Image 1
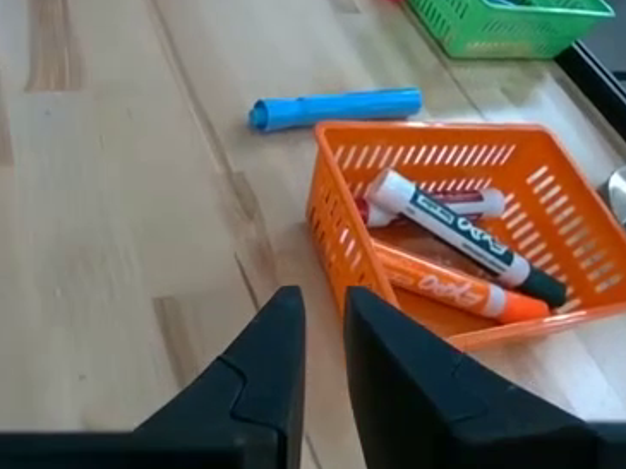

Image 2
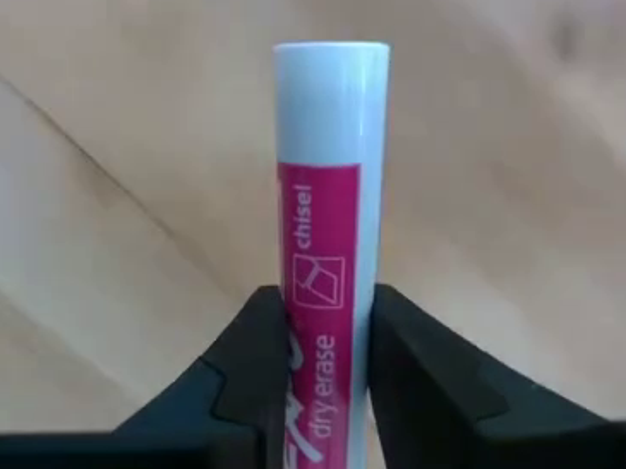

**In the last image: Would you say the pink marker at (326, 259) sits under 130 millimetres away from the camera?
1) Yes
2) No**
1

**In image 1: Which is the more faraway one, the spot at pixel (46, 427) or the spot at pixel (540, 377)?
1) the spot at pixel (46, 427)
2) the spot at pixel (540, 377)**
2

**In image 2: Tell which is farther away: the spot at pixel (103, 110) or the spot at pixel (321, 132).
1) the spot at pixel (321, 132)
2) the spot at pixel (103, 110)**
2

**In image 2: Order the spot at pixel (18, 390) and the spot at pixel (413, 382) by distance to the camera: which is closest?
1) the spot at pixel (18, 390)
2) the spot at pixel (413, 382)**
2

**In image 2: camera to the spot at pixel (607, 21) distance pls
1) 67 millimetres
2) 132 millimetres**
2

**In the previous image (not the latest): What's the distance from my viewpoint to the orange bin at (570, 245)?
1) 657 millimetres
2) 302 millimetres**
2

